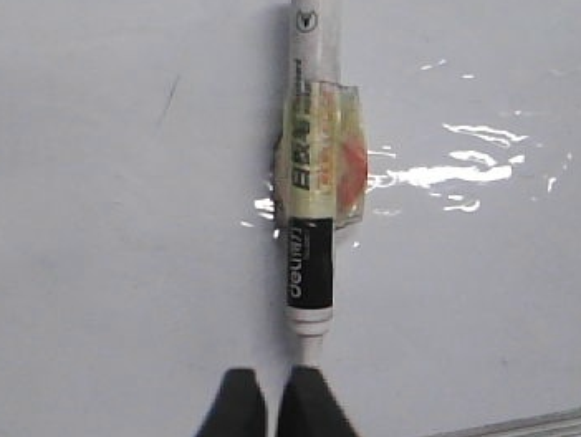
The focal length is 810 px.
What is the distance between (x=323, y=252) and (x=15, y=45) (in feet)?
0.375

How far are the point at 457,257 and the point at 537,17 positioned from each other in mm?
83

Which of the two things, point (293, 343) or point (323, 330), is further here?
point (293, 343)

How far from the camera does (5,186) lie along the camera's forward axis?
25.4 centimetres

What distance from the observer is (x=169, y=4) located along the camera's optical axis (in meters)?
0.254

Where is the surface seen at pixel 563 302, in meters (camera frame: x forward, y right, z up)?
(0.279, 0.092, -0.028)

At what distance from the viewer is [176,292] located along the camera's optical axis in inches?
10.40

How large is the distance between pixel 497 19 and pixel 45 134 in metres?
0.150

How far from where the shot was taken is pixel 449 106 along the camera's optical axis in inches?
10.54

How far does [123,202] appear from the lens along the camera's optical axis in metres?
0.259

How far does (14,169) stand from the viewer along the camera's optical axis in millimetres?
254

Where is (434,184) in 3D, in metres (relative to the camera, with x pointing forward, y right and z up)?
(0.270, 0.047, 0.011)

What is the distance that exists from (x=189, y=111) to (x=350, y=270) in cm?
7.4

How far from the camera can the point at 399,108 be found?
26.6 cm

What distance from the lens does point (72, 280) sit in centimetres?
26.0

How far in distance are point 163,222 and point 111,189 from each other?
19mm

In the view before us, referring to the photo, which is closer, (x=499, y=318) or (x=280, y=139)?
(x=280, y=139)

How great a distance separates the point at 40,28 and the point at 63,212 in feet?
0.189

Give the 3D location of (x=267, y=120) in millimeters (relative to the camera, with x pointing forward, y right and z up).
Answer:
(260, -7, 32)

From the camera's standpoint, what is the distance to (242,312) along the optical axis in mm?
267

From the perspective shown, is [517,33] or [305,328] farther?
[517,33]
